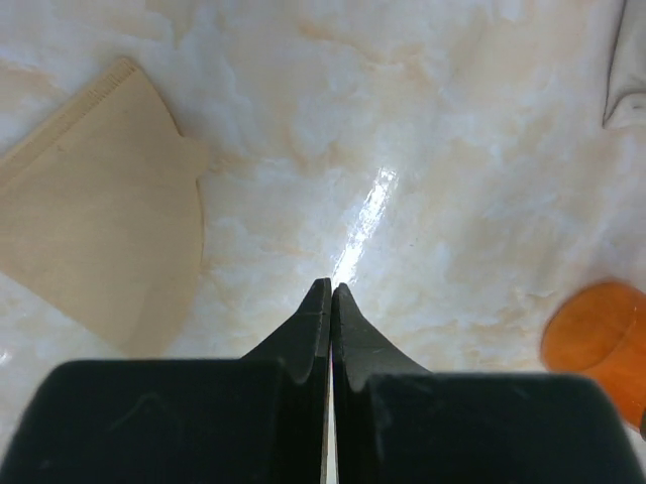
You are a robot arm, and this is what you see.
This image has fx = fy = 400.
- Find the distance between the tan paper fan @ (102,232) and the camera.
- 7.6 inches.
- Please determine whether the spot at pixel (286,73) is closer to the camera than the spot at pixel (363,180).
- Yes.
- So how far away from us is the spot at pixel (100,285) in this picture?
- 7.9 inches.
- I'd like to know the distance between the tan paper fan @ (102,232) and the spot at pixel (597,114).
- 11.1 inches.
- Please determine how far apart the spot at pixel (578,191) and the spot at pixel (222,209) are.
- 8.7 inches.
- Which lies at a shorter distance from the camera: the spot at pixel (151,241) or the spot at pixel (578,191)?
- The spot at pixel (151,241).
